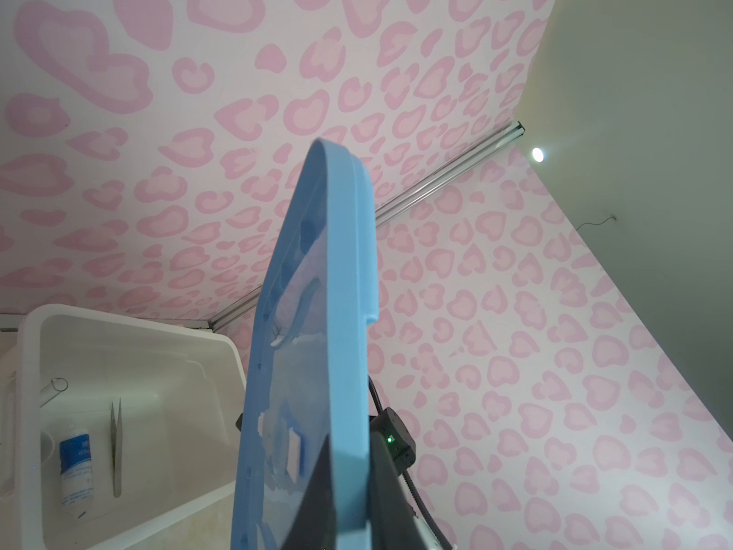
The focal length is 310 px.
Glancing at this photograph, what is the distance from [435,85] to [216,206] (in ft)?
1.369

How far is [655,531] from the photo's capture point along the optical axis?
659 millimetres

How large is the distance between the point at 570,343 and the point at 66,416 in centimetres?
95.1

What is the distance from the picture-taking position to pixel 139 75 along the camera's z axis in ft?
0.929

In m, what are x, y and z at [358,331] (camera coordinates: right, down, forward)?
(-0.003, 0.015, 0.087)

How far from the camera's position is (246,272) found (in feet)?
2.391

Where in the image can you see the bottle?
(75, 469)

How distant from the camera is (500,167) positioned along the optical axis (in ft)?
2.644

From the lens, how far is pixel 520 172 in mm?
797

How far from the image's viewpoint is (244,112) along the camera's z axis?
1.243 feet

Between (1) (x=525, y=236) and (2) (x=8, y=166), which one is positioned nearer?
(2) (x=8, y=166)

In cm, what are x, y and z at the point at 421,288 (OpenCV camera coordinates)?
(13.8, 3.3, 80.2)

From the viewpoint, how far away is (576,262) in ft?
2.466

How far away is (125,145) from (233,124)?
0.398 feet

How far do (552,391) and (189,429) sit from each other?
766 mm

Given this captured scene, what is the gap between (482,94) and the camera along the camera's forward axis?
632mm

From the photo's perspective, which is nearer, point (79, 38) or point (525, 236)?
point (79, 38)
